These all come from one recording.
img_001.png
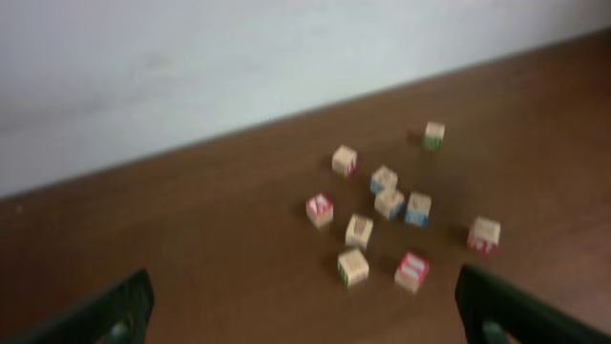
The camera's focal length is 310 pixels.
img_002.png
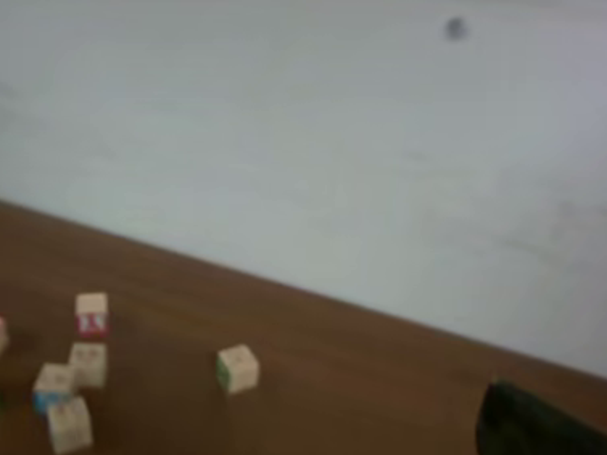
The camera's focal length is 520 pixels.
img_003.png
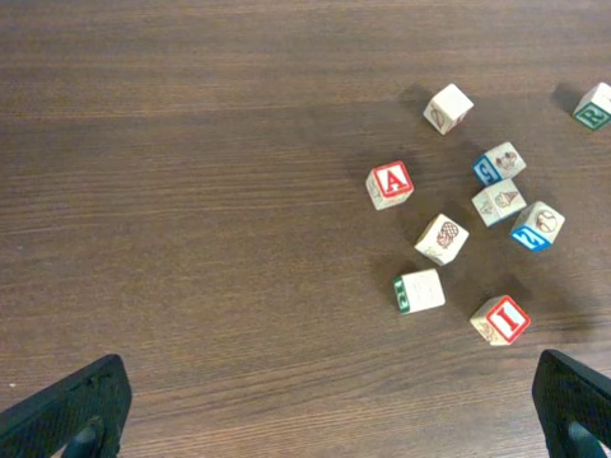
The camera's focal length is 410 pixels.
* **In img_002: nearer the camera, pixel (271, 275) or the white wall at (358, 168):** the white wall at (358, 168)
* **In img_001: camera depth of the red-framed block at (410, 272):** 388 millimeters
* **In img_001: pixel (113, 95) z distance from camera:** 495 millimeters
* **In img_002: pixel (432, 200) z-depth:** 587 millimeters
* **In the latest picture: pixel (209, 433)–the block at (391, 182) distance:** 253 millimeters
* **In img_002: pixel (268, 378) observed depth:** 534 millimeters
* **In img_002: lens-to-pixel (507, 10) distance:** 484 millimeters
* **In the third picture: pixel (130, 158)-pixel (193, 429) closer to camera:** pixel (193, 429)
